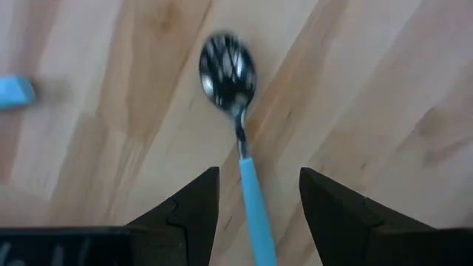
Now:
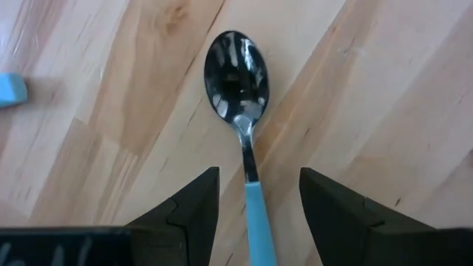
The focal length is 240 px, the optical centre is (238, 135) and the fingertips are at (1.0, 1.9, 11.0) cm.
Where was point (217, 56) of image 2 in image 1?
[210, 55]
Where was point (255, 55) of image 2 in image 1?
[242, 53]
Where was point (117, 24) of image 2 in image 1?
[114, 25]
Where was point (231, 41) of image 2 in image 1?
[222, 41]
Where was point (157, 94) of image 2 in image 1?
[156, 87]
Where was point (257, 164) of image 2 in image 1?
[249, 144]
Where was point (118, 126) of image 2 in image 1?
[123, 117]
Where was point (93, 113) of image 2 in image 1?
[98, 107]
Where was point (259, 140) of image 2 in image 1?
[249, 122]
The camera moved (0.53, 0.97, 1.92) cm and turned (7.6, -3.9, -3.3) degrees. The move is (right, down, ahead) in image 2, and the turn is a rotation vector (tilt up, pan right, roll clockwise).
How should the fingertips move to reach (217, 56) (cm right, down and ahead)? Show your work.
In image 1: (210, 55)
Lens distortion: small
With the camera's turn undone = (210, 55) rotated by (-7.6, 3.9, 3.3) degrees = (231, 88)
Disparity in y = 88 − 56 = 32 px
Pixels from centre = 88 − 135 = -47 px
Depth = (focal length × move down − pixels from centre × move ahead) / disparity = (240 × 0.97 − (-47) × 1.92) / 32 = (232.8 − (-90.24)) / 32 = 323.04 / 32 = 10.1 cm
Right of the camera = (x − centre x) × depth / focal length = (217 − 238) × 10.1 / 240 = -0.9 cm
Down from the camera = (y − centre y) × depth / focal length = (56 − 135) × 10.1 / 240 = -3.3 cm
Offset = (right, down, depth) − fingertips = (-0.9, -3.3, 10.1) − (1.0, 1.9, 11.0) = (-1.9, -5.2, -0.9) cm
Between the fingers? no
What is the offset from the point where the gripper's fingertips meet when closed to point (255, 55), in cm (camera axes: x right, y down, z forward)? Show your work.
In image 1: (242, 53)
Lens distortion: small
With the camera's turn undone = (242, 53) rotated by (-7.6, 3.9, 3.3) degrees = (262, 88)
Disparity in y = 88 − 55 = 33 px
Pixels from centre = 88 − 135 = -47 px
Depth = (focal length × move down − pixels from centre × move ahead) / disparity = (240 × 0.97 − (-47) × 1.92) / 33 = (232.8 − (-90.24)) / 33 = 323.04 / 33 = 9.8 cm
Right of the camera = (x − centre x) × depth / focal length = (255 − 238) × 9.8 / 240 = 0.7 cm
Down from the camera = (y − centre y) × depth / focal length = (55 − 135) × 9.8 / 240 = -3.3 cm
Offset = (right, down, depth) − fingertips = (0.7, -3.3, 9.8) − (1.0, 1.9, 11.0) = (-0.3, -5.2, -1.2) cm
Between the fingers? no
